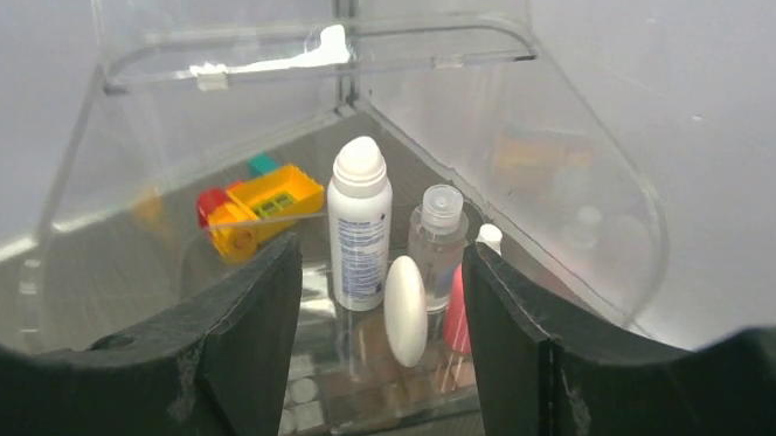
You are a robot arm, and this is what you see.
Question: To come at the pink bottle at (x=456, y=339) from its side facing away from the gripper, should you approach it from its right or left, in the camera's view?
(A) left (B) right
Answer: B

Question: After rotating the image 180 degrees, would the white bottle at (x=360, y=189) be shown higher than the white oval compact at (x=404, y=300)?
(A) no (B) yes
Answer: A

